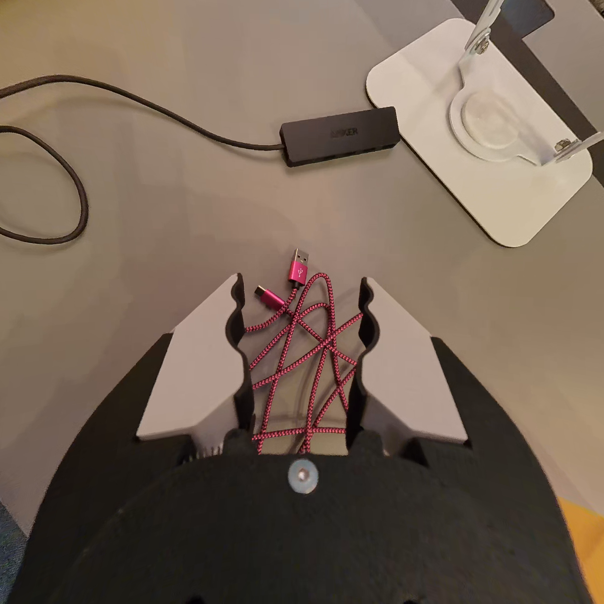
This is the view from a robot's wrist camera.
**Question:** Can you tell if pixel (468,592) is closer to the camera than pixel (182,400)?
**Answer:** yep

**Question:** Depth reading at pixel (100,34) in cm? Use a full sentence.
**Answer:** The range from the camera to pixel (100,34) is 21.5 cm.

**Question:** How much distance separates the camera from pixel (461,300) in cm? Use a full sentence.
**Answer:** Pixel (461,300) appears at a camera distance of 22.9 cm.

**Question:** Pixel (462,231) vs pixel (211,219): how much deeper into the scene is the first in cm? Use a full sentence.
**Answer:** Depth-wise, pixel (462,231) exceeds pixel (211,219) by 3.4 cm.

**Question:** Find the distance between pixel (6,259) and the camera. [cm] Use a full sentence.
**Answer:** Measured from the camera, pixel (6,259) is 17.9 cm away.

